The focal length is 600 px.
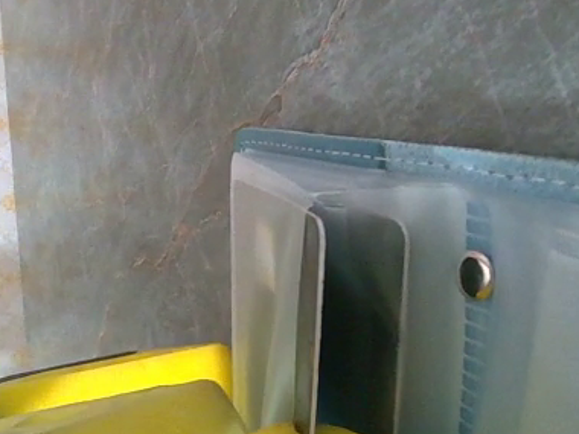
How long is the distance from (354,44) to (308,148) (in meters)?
0.024

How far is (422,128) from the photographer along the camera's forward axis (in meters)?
0.098

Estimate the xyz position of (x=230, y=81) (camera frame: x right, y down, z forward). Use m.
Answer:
(-0.015, -0.035, 0.155)

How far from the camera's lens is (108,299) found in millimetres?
263

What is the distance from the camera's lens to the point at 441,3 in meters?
0.094

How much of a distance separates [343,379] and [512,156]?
1.86 inches

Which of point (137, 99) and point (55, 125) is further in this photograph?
point (55, 125)

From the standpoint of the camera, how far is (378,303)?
0.098m

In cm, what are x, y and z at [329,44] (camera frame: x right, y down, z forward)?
(0.8, -3.4, 11.9)

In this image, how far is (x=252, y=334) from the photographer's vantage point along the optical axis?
0.436ft

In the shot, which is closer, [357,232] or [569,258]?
[569,258]

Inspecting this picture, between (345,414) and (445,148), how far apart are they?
1.91 inches

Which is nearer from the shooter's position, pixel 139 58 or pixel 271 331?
pixel 271 331

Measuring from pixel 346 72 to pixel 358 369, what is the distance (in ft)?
0.183

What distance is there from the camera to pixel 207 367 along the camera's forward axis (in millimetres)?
146

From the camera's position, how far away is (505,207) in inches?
3.13

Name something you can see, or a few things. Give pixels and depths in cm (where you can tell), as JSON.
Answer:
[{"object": "metal snap", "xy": [476, 274], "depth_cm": 8.3}, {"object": "thin clear sleeve", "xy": [273, 284]}]

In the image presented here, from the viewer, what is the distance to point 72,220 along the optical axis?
313mm
